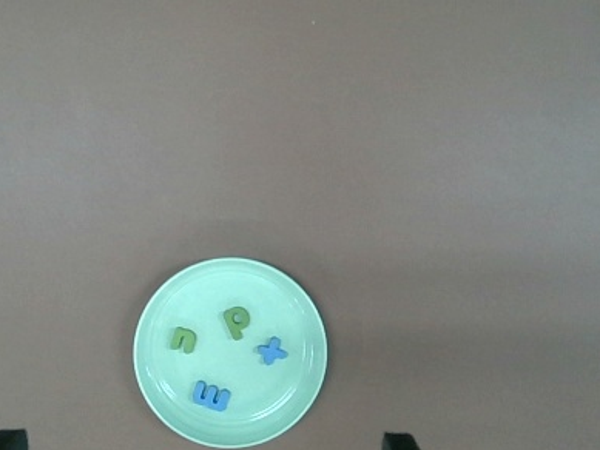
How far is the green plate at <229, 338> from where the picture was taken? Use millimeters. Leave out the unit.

637

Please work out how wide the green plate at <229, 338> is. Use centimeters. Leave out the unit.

20

